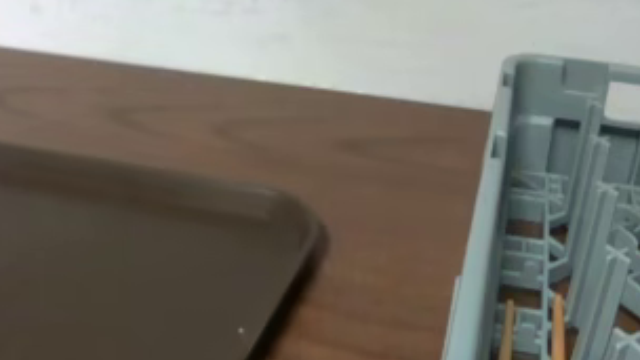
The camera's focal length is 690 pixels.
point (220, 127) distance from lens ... 0.563 meters
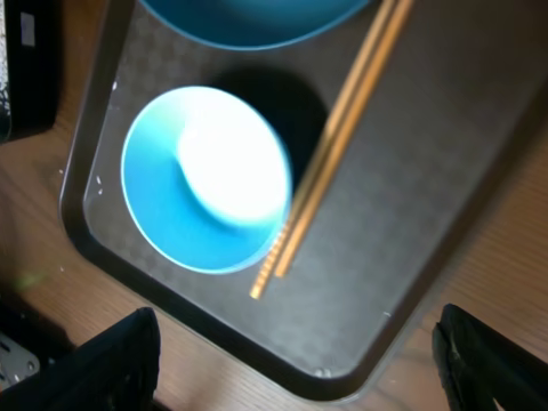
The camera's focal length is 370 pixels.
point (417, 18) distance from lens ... 0.216 meters
